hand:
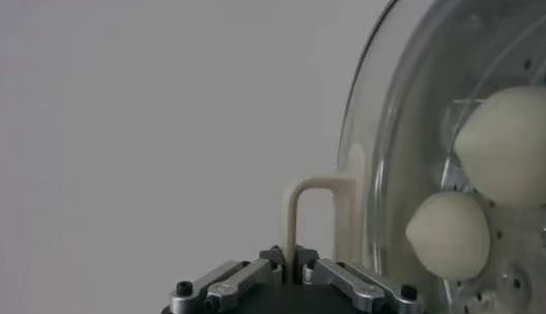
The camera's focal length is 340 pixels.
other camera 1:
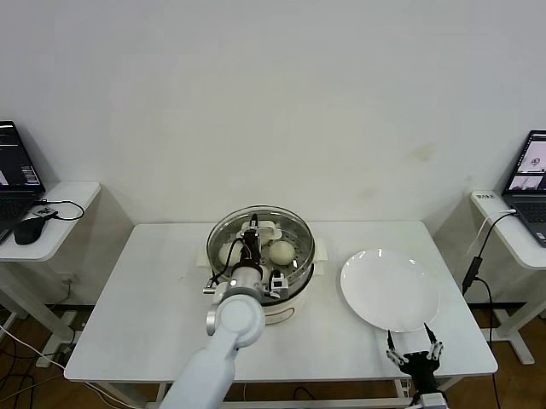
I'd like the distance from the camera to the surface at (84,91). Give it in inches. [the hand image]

20.8 inches

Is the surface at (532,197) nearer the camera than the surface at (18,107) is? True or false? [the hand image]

True

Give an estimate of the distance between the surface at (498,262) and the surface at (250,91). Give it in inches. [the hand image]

15.1 inches

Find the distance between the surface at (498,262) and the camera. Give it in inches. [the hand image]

10.1 inches

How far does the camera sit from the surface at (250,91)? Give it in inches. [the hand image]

20.6 inches

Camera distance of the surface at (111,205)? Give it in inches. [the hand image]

21.2 inches

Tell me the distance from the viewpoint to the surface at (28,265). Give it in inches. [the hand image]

21.3 inches

